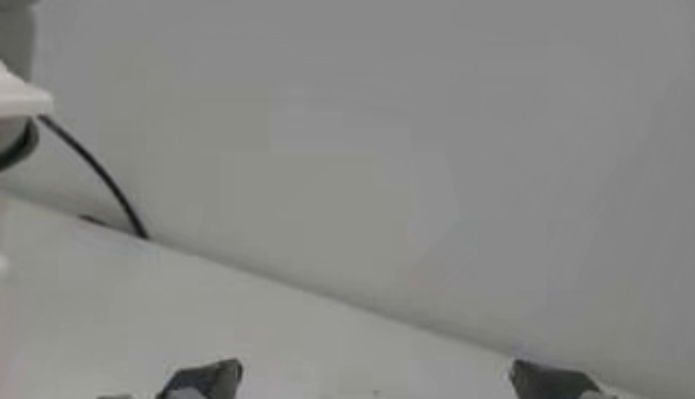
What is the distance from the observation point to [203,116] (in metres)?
0.62

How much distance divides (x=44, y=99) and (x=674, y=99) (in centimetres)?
43.3

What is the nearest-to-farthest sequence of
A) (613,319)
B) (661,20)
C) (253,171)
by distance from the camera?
(661,20) → (613,319) → (253,171)

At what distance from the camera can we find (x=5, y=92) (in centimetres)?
22.6

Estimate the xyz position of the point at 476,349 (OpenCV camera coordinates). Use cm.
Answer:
(10.2, 12.0, 57.5)

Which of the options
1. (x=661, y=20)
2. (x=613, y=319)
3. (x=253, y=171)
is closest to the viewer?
(x=661, y=20)

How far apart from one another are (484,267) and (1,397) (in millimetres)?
357

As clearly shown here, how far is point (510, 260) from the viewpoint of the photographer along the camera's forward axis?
570 mm

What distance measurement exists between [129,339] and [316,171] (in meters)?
0.21

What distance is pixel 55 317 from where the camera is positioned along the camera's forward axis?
48.2 centimetres

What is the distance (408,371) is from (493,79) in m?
0.23

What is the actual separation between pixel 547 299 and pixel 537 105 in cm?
15.2

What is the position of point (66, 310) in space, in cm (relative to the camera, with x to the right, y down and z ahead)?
(-19.3, 7.6, 49.3)

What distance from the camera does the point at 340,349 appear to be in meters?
0.53

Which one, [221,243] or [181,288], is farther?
[221,243]

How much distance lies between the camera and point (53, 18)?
0.64m

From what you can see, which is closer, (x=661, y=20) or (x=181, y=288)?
(x=661, y=20)

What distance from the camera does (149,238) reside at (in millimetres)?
656

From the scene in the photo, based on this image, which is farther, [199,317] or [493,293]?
[493,293]

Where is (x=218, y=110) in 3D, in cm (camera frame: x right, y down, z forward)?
(-10.9, -7.6, 61.5)

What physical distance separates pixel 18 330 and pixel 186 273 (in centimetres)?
16.1

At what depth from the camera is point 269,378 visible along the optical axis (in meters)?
0.47

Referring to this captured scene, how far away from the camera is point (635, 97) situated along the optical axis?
1.709 ft
